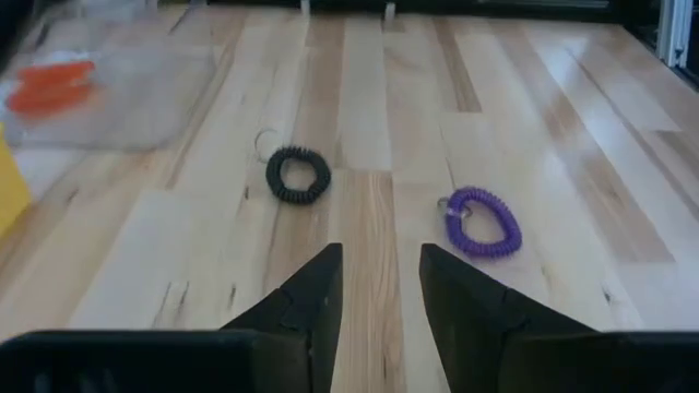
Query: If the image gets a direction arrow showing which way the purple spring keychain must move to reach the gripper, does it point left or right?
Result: Left.
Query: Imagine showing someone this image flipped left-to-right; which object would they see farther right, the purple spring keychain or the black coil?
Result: The black coil.
